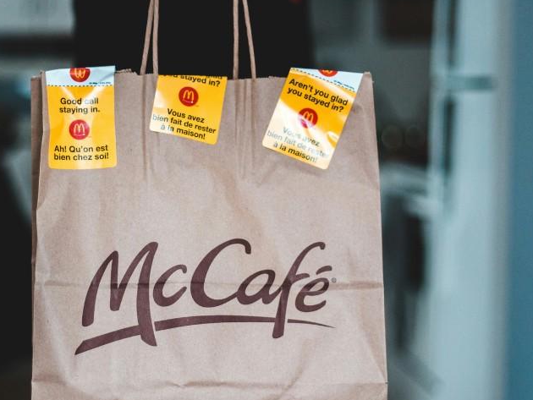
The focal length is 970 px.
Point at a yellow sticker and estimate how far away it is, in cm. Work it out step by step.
Pixel: (82, 117)
Endpoints: (80, 68), (83, 168)
Span in pixels = sqrt((83 - 80)**2 + (168 - 68)**2) = 100 px
Actual span ~ 9.2 cm
Depth = focal length * actual span / span in pixels = 970 * 9.2 / 100 = 89.2 cm
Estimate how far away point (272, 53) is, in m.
0.988
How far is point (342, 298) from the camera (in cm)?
89.3
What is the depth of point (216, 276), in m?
0.888
